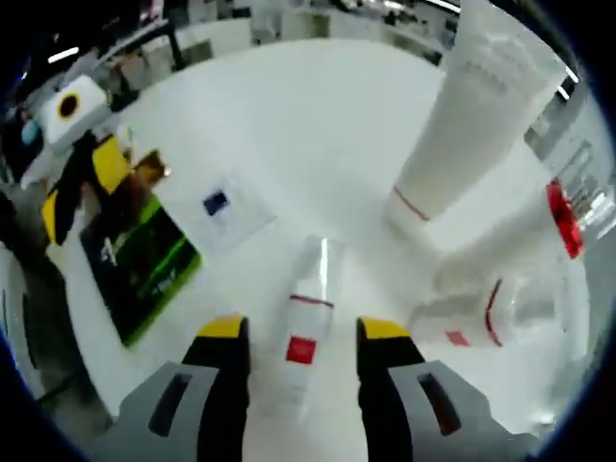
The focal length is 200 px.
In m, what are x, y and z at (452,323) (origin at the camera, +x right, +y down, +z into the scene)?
(0.081, 0.051, 0.082)

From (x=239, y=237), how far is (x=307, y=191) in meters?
0.07

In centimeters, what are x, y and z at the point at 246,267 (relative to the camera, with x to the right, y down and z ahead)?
(-4.3, 2.7, 14.6)

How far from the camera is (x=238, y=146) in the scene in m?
0.20

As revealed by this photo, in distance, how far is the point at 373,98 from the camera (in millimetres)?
264

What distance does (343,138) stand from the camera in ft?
0.69

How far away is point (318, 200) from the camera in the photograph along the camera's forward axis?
173 mm

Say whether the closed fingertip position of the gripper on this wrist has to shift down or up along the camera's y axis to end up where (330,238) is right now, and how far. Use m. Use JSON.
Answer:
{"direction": "up", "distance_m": 0.050}

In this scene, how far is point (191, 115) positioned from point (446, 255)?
1.186 feet

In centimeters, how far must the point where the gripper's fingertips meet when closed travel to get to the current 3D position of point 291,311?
2.1

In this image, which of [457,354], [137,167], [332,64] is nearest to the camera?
[457,354]

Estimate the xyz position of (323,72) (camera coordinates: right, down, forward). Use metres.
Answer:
(0.035, -0.301, 0.303)

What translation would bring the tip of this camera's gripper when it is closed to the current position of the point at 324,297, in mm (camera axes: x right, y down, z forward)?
(2, -9, 9)

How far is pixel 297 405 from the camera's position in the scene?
105 mm

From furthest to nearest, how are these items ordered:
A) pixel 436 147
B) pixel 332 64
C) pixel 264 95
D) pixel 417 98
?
pixel 332 64, pixel 417 98, pixel 264 95, pixel 436 147

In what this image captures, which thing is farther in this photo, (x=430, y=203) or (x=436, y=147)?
(x=430, y=203)

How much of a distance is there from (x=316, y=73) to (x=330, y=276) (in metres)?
0.36

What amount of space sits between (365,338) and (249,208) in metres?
0.13

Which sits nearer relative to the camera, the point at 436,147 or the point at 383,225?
the point at 436,147

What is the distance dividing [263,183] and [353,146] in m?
0.11

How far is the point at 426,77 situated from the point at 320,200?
0.57 m

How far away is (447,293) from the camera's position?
139 mm

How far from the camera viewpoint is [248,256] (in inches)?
5.86

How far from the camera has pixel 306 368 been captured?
118 mm

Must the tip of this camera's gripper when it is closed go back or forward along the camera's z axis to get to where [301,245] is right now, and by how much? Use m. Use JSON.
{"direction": "forward", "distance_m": 0.027}

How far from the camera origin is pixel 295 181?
180 millimetres
